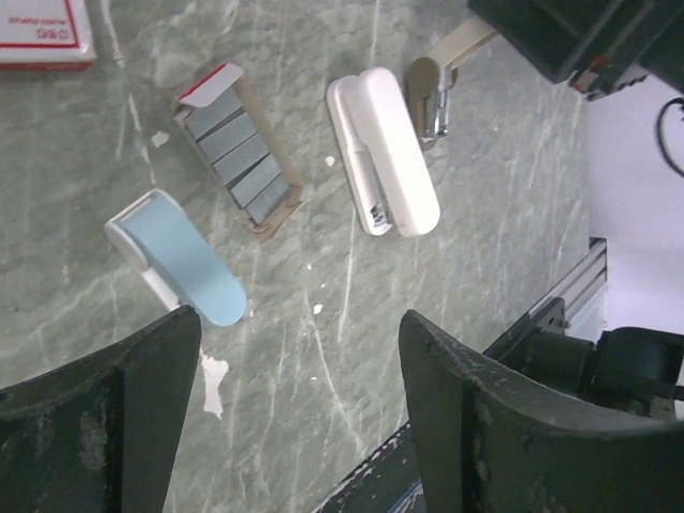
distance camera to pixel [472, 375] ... 90 millimeters
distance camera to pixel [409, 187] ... 281 millimeters
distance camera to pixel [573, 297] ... 642 millimeters
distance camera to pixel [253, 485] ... 274 millimeters
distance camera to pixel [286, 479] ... 294 millimeters
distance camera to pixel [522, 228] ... 508 millimeters
